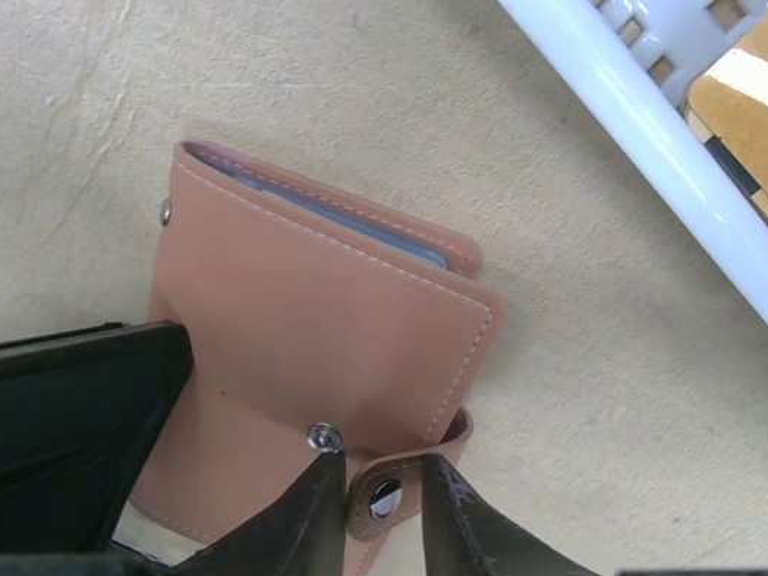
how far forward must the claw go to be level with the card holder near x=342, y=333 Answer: 2.0 centimeters
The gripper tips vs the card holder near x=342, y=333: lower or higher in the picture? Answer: lower
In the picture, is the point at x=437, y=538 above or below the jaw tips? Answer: below
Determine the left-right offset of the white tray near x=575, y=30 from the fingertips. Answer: right by 2.8 centimeters
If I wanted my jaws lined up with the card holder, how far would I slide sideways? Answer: left by 0.9 centimeters
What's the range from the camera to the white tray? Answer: 8.8 centimeters
